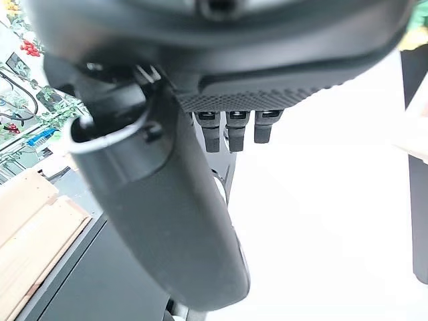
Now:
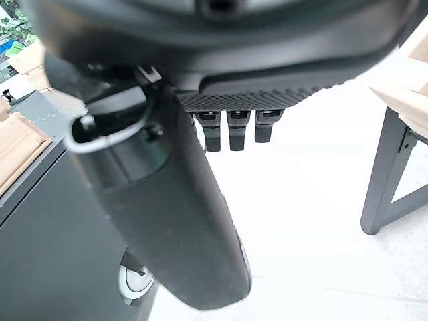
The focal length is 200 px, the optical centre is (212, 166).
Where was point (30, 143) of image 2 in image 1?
[73, 222]
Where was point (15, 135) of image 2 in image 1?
[62, 216]
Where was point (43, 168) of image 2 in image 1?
[85, 244]
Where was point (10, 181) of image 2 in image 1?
[54, 261]
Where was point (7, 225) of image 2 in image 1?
[50, 309]
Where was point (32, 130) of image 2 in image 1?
[75, 210]
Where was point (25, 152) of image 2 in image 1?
[69, 231]
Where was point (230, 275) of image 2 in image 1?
on the gripper
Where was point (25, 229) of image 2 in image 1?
[66, 312]
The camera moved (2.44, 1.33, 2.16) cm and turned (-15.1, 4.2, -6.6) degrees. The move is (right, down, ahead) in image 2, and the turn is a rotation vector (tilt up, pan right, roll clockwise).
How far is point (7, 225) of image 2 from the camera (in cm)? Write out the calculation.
In image 1: (50, 309)
Lens distortion: small
Without the rotation = (50, 309) rotated by (15.1, -4.2, 6.6) degrees = (36, 229)
Parallax in x = 36 - 7 = 29 px
Pixels from centre = 36 - 212 = -176 px
Depth = (focal length × move right - pixels from centre × move ahead) / parallax = (200 × 2.44 - (-176) × 2.16) / 29 = (488 - (-380.16)) / 29 = 868.16 / 29 = 29.9 cm
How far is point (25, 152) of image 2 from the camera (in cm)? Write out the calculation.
In image 1: (69, 231)
Lens distortion: small
Without the rotation = (69, 231) rotated by (15.1, -4.2, 6.6) degrees = (48, 161)
Parallax in x = 48 - 25 = 23 px
Pixels from centre = 48 - 212 = -164 px
Depth = (focal length × move right - pixels from centre × move ahead) / parallax = (200 × 2.44 - (-164) × 2.16) / 23 = (488 - (-354.24)) / 23 = 842.24 / 23 = 36.6 cm
